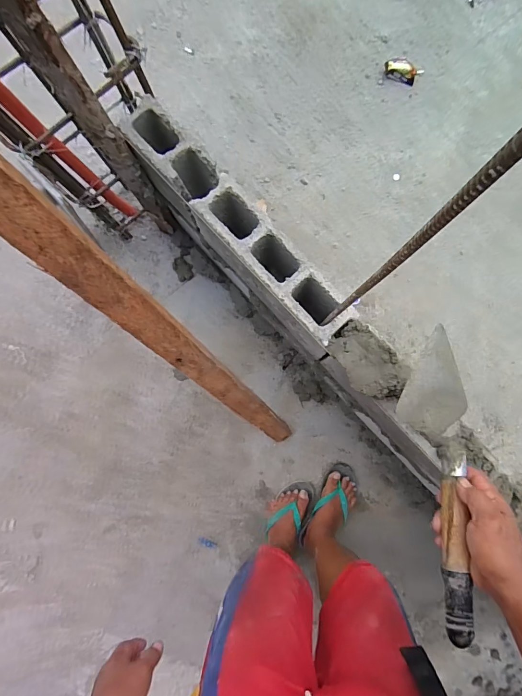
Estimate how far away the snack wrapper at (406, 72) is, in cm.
125.9
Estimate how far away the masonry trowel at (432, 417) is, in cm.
47.1
